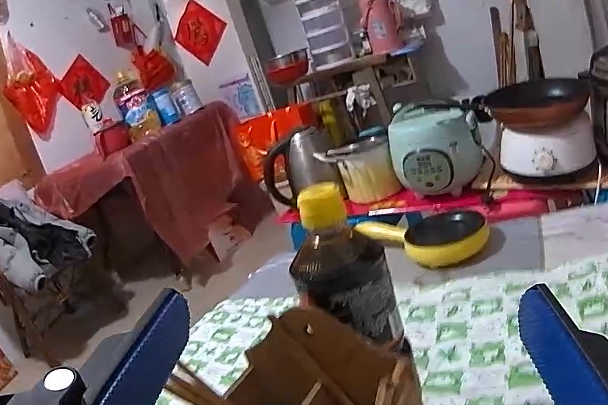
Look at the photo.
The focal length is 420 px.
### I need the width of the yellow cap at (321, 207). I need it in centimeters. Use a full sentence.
From the image, the width of the yellow cap at (321, 207) is estimated at 3.3 centimeters.

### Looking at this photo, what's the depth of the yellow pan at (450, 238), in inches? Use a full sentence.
Looking through the camera, the yellow pan at (450, 238) is about 27.3 inches away.

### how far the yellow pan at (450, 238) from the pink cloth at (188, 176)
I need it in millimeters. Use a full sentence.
The 3D distance between the yellow pan at (450, 238) and the pink cloth at (188, 176) comes to 1556 millimeters.

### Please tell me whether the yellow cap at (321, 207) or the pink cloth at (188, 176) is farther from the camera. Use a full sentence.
For the yellow cap at (321, 207) versus the pink cloth at (188, 176), the deeper object is the pink cloth.

